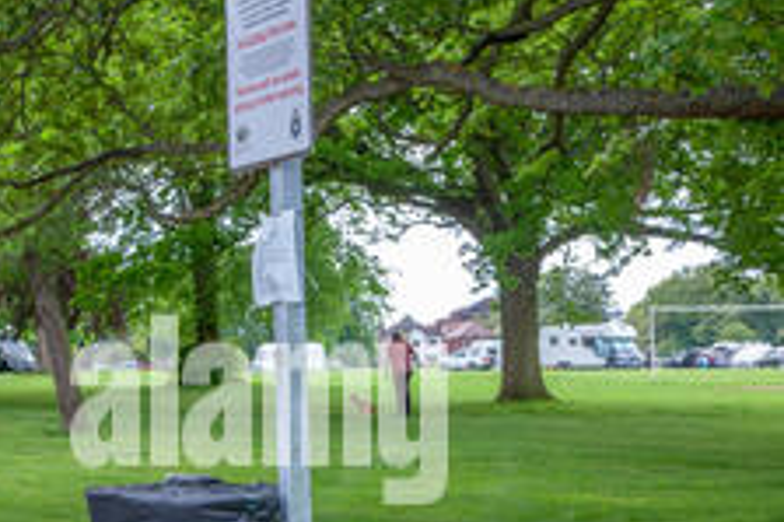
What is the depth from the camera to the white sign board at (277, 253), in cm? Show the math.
Edges: (271, 215), (279, 305)
Physical size across the view ≈ 36.0 cm
Size in the image = √((279 − 271)² + (305 − 215)²) = 90 px
Focal length ≈ 1580 px
Distance = focal length × physical size ÷ size in the image = 1580 × 36.0 ÷ 90 = 632.0 cm
